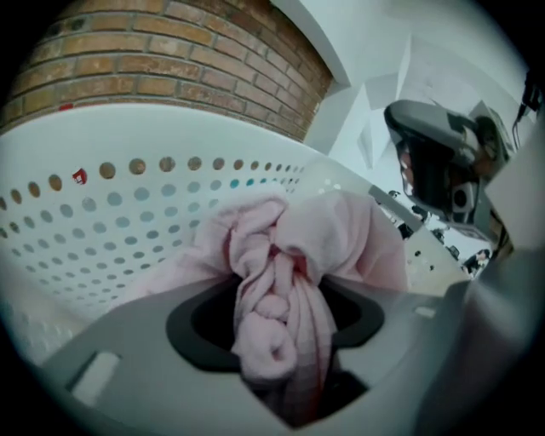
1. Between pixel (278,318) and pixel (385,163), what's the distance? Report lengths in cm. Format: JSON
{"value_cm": 581.8}
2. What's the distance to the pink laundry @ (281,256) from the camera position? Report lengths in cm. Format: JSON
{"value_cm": 10.3}
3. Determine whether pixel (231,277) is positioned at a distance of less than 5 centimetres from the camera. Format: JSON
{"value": false}
